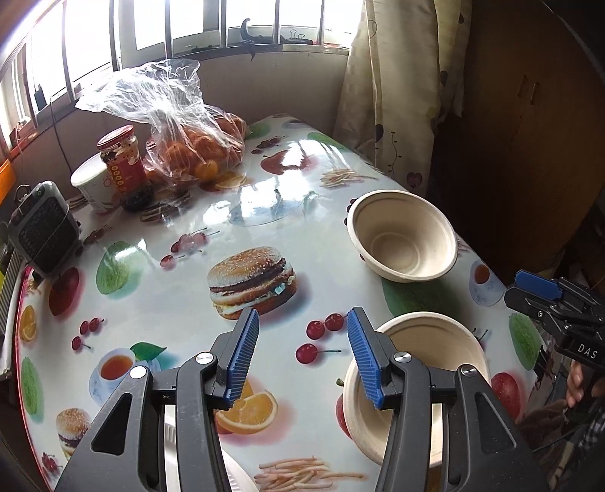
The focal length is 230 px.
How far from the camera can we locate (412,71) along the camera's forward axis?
34.4cm

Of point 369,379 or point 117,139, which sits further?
point 117,139

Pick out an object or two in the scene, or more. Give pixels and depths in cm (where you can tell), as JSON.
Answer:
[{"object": "red-lidded jar", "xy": [124, 168], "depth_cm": 25.3}, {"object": "white cup", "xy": [92, 187]}, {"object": "small grey heater", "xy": [45, 231]}]

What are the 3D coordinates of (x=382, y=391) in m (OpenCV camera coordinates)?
(0.026, 0.043, 0.061)

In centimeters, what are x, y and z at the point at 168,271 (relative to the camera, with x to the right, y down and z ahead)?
(-15.8, 2.1, 24.4)

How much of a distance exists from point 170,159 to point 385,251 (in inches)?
13.88

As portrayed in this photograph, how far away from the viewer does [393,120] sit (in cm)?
43.7

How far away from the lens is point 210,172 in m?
0.338

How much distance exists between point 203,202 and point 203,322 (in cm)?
19.1

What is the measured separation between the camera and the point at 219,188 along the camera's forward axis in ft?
1.138

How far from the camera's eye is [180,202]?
32.3 cm

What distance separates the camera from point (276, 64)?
0.462m

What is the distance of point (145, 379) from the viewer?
60 millimetres

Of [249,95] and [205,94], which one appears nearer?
[205,94]

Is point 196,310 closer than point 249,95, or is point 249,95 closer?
point 196,310

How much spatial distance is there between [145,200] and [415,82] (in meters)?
0.586

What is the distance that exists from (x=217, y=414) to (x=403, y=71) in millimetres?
641

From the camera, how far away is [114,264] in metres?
0.243
